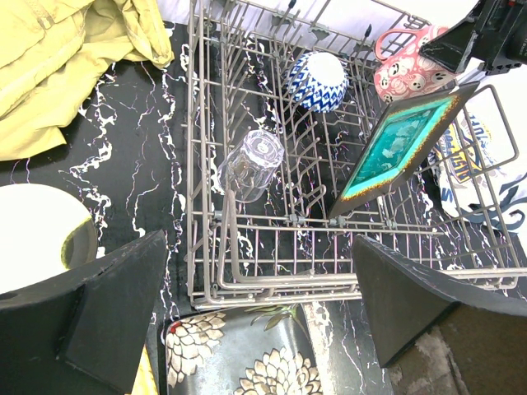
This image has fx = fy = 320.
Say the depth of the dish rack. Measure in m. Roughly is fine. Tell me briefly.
0.50 m, roughly.
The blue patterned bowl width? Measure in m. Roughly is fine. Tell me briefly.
About 0.10 m.
